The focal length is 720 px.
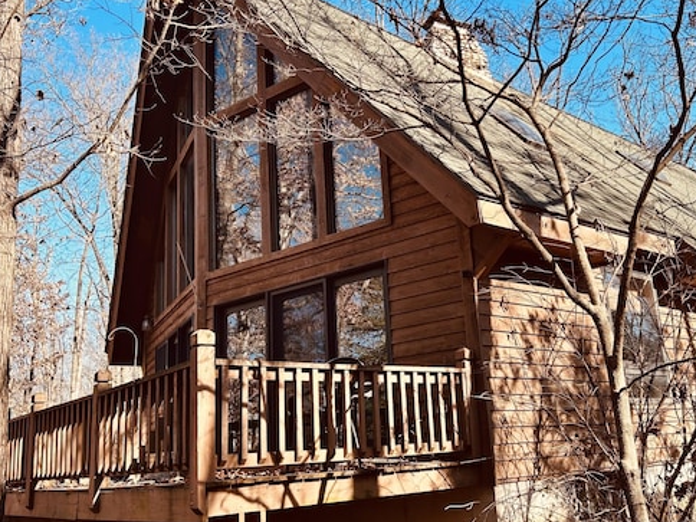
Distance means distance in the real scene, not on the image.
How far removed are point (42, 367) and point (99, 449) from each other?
78.5 ft

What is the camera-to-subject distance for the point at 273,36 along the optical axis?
8.09 metres

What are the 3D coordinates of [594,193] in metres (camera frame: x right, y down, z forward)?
(3.04, -0.83, 8.78)

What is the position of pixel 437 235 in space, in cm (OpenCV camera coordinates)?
(89, -26, 712)

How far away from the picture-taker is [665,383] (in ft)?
27.2

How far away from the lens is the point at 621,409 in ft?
15.8

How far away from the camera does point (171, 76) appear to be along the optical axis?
12041mm

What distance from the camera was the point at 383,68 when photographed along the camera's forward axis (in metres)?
7.38

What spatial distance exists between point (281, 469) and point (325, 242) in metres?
3.14

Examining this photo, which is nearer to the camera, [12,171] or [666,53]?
[666,53]

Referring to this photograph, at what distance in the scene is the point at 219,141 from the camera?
10.5 metres

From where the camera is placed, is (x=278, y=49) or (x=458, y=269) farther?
(x=278, y=49)

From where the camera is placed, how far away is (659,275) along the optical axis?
8898mm

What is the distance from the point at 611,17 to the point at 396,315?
342 centimetres

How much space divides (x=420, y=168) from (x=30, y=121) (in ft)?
18.0

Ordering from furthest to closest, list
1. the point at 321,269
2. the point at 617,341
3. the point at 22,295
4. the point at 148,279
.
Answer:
the point at 22,295, the point at 148,279, the point at 321,269, the point at 617,341

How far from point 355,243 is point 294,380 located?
2.85 m

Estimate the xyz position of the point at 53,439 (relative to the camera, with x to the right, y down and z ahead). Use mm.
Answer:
(-2925, 1779, 7264)

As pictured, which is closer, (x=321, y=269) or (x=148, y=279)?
(x=321, y=269)

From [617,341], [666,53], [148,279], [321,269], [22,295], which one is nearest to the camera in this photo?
[617,341]

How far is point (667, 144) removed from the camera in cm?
491

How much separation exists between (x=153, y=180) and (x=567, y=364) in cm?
840

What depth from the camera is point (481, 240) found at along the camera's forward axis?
6710 millimetres
